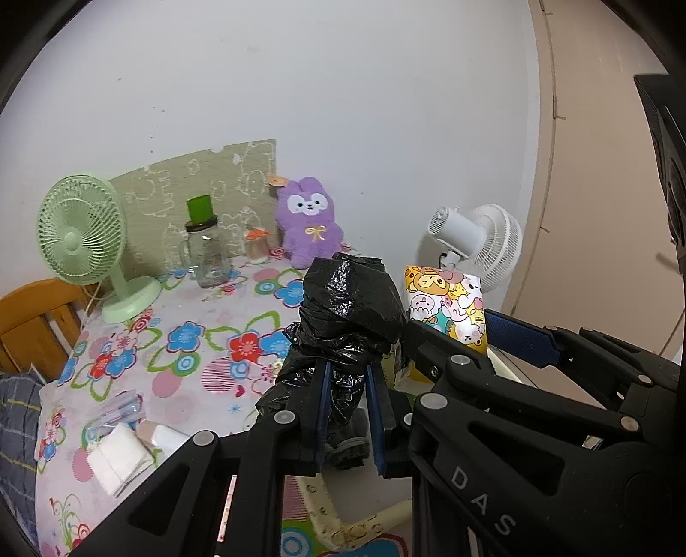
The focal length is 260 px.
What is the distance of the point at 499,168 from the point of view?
0.80 metres

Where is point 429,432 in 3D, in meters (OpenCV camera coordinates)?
(0.019, 0.030, 0.053)

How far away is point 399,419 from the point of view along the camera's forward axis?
0.246 ft

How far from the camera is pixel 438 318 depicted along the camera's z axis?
0.433ft

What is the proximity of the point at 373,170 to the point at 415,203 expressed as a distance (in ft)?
0.60

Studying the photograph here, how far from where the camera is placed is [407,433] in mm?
69

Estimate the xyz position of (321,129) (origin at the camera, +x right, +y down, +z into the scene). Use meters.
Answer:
(-0.060, -0.417, 0.550)

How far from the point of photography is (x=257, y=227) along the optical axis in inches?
24.52

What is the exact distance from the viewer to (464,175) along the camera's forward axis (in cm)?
76.9

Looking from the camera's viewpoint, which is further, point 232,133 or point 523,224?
point 523,224

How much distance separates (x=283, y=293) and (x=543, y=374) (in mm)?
1305

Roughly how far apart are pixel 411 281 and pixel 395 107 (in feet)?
2.22

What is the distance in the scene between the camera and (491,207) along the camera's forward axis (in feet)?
2.21

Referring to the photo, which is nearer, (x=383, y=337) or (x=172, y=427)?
(x=383, y=337)

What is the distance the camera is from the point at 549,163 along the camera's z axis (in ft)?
2.40

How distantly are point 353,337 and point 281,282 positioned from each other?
426 millimetres

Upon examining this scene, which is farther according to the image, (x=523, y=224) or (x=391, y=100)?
(x=523, y=224)

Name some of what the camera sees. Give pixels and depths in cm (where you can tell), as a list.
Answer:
- black bag [350, 309]: 10.9 cm
- green fan [82, 236]
- floral table [185, 343]: 36.9 cm
